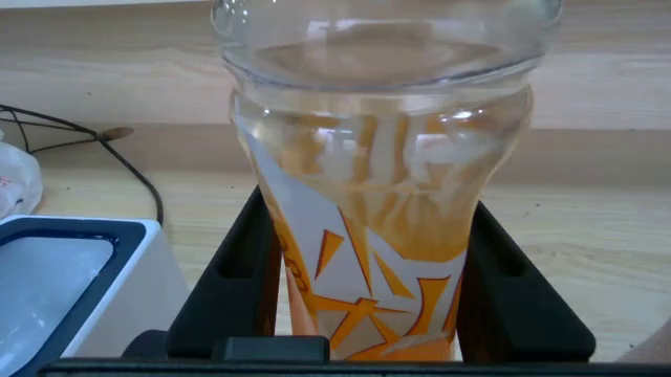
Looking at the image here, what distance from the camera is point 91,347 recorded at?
0.13 metres

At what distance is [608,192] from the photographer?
30.3 cm

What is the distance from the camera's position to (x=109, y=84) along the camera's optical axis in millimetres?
481

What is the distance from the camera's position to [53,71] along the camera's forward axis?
1.577 ft

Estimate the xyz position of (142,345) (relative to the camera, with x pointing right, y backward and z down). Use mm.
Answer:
(-88, -159, 72)

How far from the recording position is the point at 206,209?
31.2 cm

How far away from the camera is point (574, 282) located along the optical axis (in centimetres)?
22.7

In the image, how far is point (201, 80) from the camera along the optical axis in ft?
1.50

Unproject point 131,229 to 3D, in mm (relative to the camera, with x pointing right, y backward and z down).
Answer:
(-100, -172, 20)

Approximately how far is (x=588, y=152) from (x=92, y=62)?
62.3cm

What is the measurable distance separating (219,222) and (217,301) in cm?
23.2

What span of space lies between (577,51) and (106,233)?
0.45 m

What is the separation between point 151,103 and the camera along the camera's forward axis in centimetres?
48.8

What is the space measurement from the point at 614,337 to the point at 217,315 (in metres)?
0.23

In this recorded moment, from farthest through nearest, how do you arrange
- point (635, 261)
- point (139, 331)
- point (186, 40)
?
point (186, 40) → point (635, 261) → point (139, 331)

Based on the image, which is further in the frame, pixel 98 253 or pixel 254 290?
pixel 98 253

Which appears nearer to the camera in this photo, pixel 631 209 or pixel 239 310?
pixel 239 310
